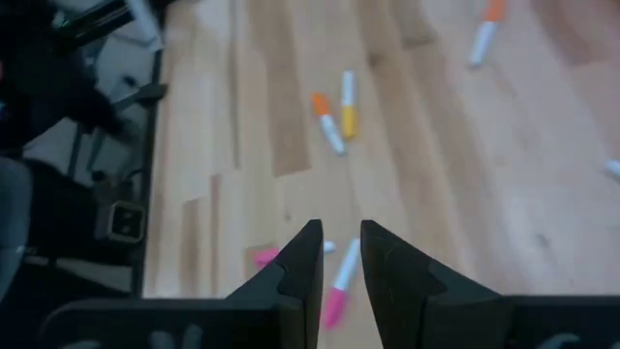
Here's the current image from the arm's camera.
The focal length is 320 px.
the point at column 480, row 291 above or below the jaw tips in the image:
Below.
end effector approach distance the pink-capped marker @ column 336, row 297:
13.5 cm.
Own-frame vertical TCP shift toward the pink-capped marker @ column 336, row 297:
Down.
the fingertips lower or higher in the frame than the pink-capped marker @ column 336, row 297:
Higher.
